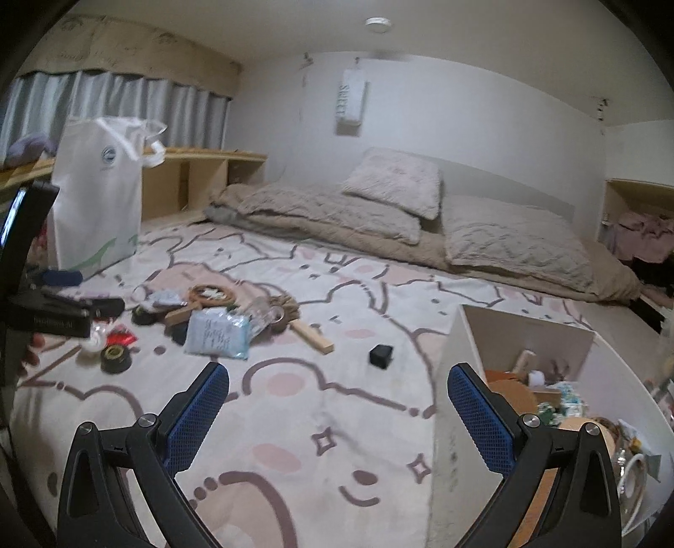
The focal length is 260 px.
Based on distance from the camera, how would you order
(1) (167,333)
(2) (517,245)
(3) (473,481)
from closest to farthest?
(3) (473,481) → (1) (167,333) → (2) (517,245)

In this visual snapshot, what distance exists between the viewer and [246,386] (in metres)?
0.281

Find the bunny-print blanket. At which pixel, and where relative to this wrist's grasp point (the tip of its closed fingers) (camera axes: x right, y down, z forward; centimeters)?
(295,421), offset (-4.7, 9.9, 11.4)

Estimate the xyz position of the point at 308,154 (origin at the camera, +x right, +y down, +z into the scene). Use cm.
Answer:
(-15.8, -69.9, 120.2)

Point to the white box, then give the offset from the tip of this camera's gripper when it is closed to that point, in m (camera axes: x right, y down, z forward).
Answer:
(450, 353), offset (0.131, 0.038, 0.153)

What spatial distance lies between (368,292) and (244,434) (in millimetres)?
405

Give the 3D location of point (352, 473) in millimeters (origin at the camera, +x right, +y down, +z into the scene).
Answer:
(12, 165, 193)

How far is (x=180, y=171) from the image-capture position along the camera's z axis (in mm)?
973

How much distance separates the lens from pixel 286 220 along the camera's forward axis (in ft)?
2.846

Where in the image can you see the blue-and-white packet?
(219,333)

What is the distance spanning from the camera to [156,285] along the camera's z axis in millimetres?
451

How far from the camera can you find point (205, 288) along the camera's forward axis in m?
0.478

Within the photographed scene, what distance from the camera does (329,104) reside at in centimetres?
106.9

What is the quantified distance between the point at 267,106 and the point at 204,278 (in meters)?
1.162

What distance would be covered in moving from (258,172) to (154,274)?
1005mm

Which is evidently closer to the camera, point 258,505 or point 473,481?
point 473,481

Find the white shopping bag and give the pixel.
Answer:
[99, 198]

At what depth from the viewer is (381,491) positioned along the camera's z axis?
175mm

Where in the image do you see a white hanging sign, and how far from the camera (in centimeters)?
(349, 100), 95.8 centimeters

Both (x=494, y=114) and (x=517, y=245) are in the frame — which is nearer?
(x=517, y=245)

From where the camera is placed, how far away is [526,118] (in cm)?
82.1

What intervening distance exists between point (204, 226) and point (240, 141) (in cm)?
73.6
